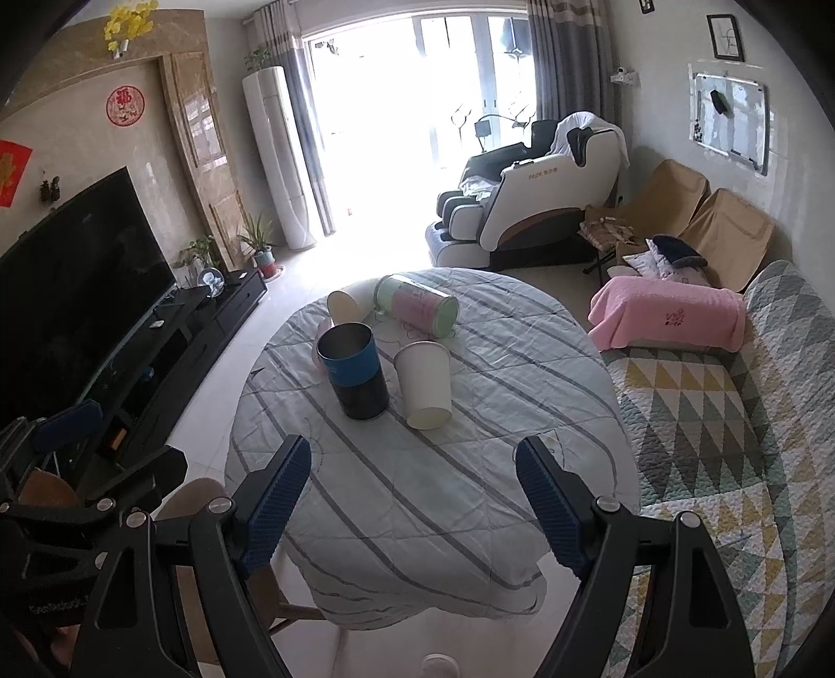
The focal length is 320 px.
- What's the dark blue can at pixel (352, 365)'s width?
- roughly 2.4 inches
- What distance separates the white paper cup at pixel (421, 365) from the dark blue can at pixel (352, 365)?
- roughly 3.3 inches
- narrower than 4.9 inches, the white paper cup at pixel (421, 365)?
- yes
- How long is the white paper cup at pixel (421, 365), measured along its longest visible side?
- roughly 4.1 inches
